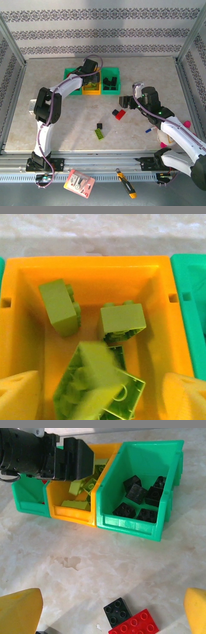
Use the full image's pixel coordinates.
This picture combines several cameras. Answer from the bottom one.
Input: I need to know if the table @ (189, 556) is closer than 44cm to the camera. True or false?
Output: true
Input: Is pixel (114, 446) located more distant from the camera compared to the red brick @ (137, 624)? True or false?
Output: true
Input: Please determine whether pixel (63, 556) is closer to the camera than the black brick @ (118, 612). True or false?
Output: false
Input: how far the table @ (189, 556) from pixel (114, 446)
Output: 264mm
